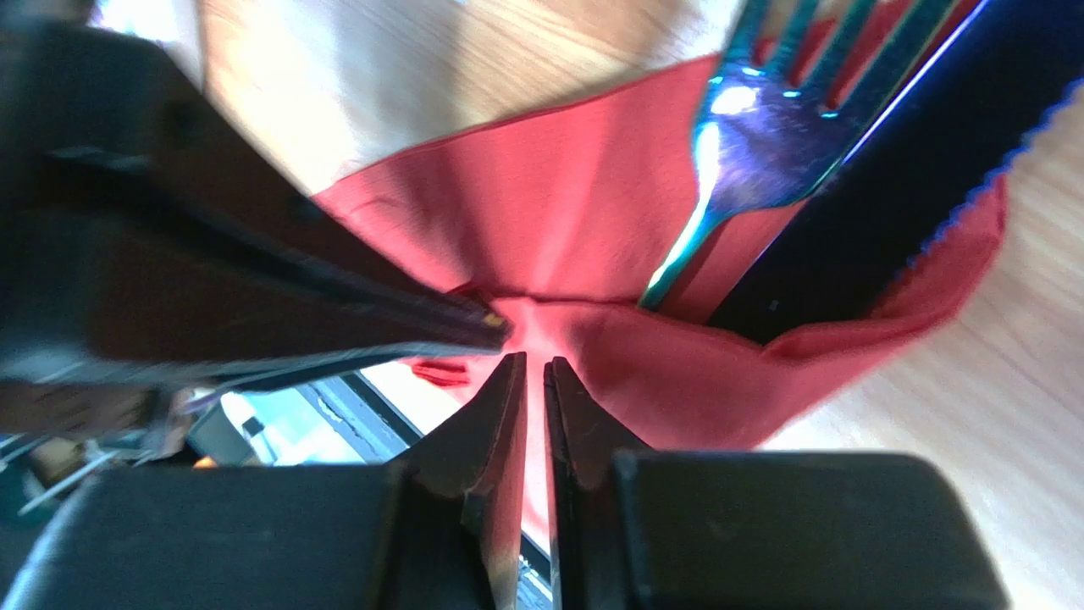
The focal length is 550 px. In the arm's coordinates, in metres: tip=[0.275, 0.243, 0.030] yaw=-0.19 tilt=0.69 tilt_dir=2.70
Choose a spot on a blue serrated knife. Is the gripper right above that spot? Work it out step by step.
Blue serrated knife: at (984, 94)
Spot straight below the gripper: (558, 342)
Error right in the image ≈ 0.066 m
Error up in the image ≈ 0.086 m
Image right, in the arm's axes = (cos(yaw), sin(yaw)) = (cos(-0.19), sin(-0.19)) = (0.982, -0.189)
Image up, in the arm's axes = (-sin(yaw), cos(yaw)) = (0.189, 0.982)
Move = error right × image right + error up × image up = 0.066 × (0.982, -0.189) + 0.086 × (0.189, 0.982) = (0.081, 0.072) m
New position = tip + move = (0.275, 0.243) + (0.081, 0.072) = (0.356, 0.315) m
Length of the move = √(0.081² + 0.072²) = 0.108 m
Lined up (within 0.02 m)? 0.108 ≥ 0.02, so no
